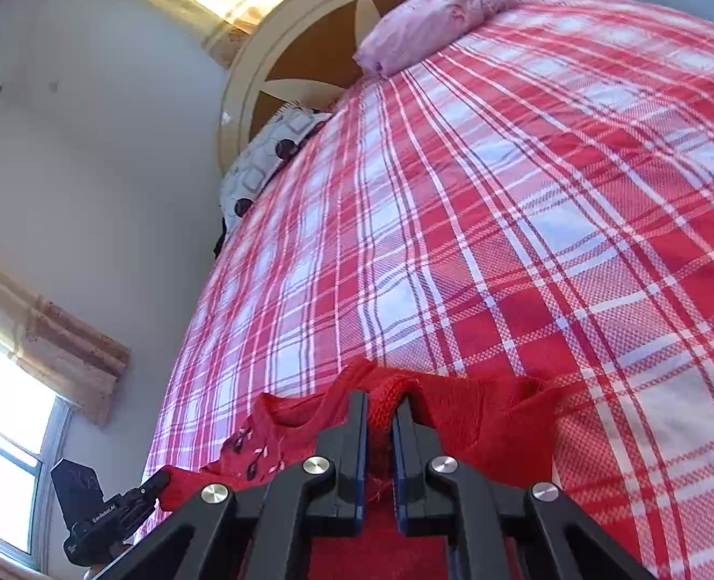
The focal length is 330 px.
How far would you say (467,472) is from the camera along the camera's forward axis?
0.07m

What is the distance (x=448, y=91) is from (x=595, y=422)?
59.1 centimetres

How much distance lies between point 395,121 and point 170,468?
2.268 feet

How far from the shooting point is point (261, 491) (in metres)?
0.07

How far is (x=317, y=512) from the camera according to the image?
66mm

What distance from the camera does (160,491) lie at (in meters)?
0.26

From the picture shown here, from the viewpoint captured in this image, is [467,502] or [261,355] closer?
[467,502]

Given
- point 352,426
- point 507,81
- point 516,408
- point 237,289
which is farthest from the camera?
point 237,289

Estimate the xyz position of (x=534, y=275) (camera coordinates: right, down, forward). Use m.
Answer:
(0.127, -0.012, 0.213)

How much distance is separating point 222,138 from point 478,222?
165.9 cm

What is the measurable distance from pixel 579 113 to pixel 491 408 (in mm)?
323

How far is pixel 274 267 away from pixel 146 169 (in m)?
1.74

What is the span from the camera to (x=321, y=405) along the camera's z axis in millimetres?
282

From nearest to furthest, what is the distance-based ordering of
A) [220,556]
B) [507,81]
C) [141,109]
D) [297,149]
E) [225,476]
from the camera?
[220,556] → [225,476] → [507,81] → [297,149] → [141,109]

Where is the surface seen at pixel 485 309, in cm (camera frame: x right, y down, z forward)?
(9.5, 1.4, 23.1)

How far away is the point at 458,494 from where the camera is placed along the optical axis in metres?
0.07

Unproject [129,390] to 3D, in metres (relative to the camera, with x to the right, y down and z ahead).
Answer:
(-1.146, 0.475, 1.304)

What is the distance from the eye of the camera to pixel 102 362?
1.18 m

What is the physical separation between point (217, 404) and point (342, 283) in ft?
0.96

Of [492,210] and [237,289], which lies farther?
[237,289]

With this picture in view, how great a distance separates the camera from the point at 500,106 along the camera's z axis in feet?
1.23

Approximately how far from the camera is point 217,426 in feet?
1.46
